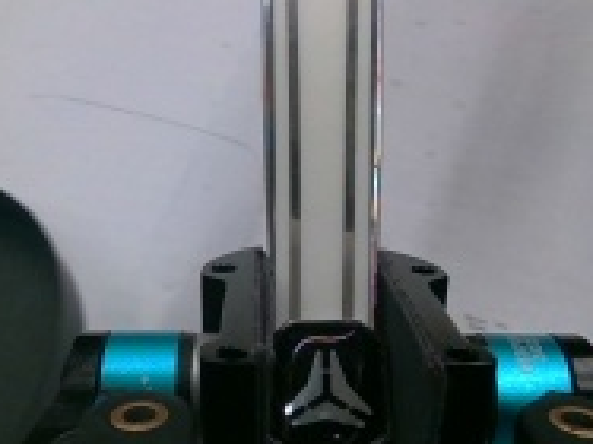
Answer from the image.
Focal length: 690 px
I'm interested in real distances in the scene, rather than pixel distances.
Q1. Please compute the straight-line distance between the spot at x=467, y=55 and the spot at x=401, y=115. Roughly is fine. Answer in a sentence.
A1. Measured in 3D, the distance from the spot at x=467, y=55 to the spot at x=401, y=115 is 0.05 meters.

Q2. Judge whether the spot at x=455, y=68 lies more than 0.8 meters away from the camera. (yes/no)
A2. no

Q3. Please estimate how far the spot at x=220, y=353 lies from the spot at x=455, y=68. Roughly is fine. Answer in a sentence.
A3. Going straight from the spot at x=220, y=353 to the spot at x=455, y=68 covers 0.30 meters.

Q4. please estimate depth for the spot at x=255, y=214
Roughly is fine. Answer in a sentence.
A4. The camera is separated from the spot at x=255, y=214 by 0.30 meters.

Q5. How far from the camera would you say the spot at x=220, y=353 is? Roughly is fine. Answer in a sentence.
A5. The spot at x=220, y=353 sits 0.08 meters from the camera.

